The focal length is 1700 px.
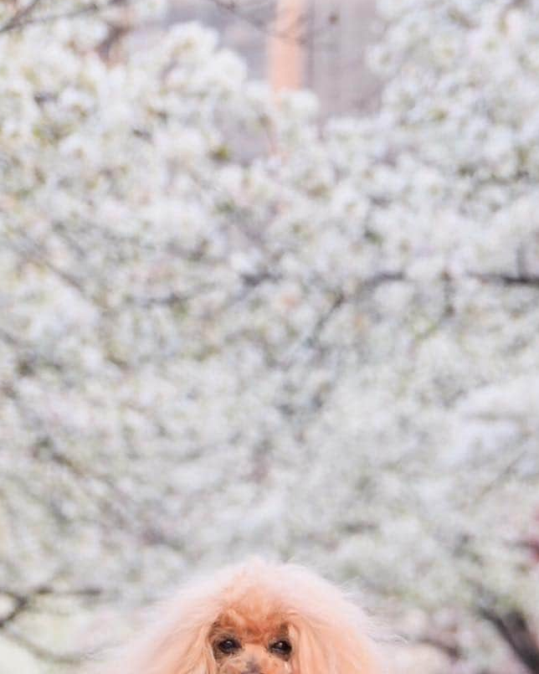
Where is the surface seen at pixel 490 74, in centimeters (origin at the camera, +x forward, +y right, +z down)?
(1113, 145, -171)

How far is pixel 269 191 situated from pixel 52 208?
156 cm

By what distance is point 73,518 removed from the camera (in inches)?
643

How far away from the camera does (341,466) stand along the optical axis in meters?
17.5

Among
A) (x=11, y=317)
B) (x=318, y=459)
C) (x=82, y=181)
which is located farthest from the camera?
(x=318, y=459)

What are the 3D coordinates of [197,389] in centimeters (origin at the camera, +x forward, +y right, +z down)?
(1466, -62, 46)

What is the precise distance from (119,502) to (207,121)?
5.74 m

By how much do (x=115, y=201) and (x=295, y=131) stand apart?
1.34 meters

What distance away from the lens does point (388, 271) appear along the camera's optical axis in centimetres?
1235

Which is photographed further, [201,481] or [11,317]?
[201,481]

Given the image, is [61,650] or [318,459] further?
[61,650]

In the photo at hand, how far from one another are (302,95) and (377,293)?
69.7 inches

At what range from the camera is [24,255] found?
11.3 m

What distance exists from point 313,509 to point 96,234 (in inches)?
293

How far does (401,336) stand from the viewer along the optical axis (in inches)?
524

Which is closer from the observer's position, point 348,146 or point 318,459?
point 348,146

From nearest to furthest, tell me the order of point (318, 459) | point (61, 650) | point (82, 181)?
1. point (82, 181)
2. point (318, 459)
3. point (61, 650)

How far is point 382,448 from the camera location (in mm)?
16715

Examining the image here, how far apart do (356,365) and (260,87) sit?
3.27m

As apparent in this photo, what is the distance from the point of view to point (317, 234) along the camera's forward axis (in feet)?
39.4

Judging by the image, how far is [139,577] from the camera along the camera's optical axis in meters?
19.7

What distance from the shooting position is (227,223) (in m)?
12.3

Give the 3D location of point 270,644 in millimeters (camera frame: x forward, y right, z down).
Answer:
(4273, 3, 778)
